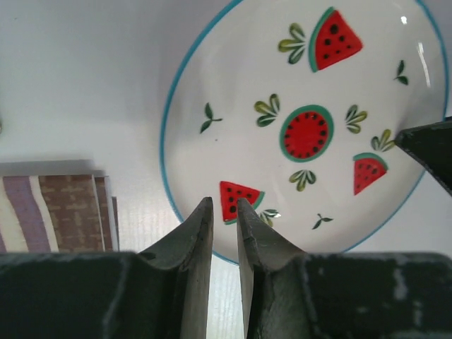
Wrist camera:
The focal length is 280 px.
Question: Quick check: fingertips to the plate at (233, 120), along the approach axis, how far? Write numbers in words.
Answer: Six centimetres.

